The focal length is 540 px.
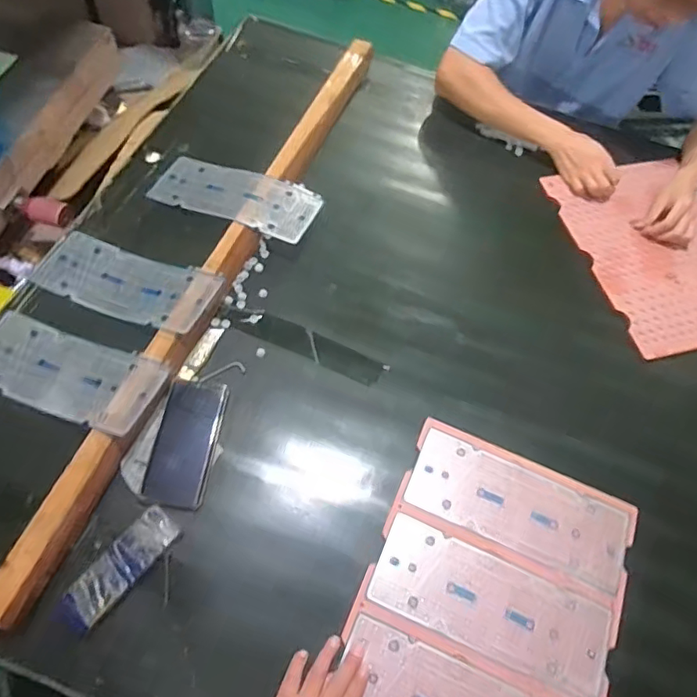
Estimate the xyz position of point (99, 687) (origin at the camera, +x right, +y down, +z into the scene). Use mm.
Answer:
(-262, 357, 569)

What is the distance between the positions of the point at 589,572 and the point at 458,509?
0.167 metres

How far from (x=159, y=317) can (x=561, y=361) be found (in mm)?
573

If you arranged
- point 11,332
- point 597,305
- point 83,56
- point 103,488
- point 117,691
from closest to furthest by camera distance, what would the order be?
point 117,691, point 103,488, point 11,332, point 597,305, point 83,56

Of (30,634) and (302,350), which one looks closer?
(30,634)

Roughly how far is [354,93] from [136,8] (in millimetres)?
551

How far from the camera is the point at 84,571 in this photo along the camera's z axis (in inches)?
23.26

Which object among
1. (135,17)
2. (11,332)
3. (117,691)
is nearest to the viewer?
(117,691)

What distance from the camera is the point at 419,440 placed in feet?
2.340

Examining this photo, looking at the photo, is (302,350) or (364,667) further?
(302,350)

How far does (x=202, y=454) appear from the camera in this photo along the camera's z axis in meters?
0.681

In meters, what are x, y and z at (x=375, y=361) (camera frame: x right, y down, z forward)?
(0.039, 0.019, 0.773)

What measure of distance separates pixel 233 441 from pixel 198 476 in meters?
0.061

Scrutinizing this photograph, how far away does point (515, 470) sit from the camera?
696 millimetres

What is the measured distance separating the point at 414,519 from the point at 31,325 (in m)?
0.578

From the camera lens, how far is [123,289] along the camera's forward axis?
78.1 centimetres

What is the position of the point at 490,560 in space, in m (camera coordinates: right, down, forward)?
(0.170, 0.254, 0.647)

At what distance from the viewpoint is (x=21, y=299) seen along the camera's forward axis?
30.42 inches

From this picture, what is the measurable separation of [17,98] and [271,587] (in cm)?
90.8

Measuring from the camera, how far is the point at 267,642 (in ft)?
1.937

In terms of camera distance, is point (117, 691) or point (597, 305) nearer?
point (117, 691)

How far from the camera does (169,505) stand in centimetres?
64.4

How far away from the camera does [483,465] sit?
70.3cm
